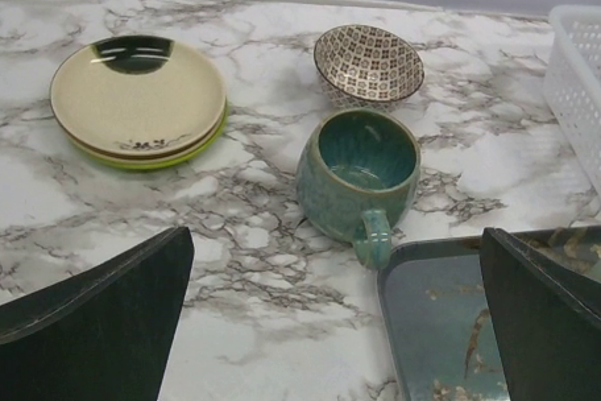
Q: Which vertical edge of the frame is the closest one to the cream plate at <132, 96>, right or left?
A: left
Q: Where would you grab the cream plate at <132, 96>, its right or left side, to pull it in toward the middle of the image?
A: right
